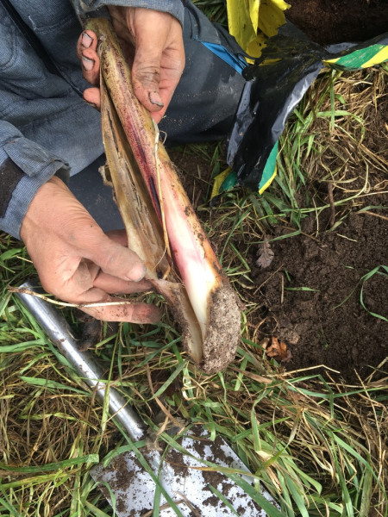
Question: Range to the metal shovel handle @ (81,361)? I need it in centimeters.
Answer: 67.1 cm

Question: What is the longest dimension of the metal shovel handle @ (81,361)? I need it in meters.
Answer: 0.210 m

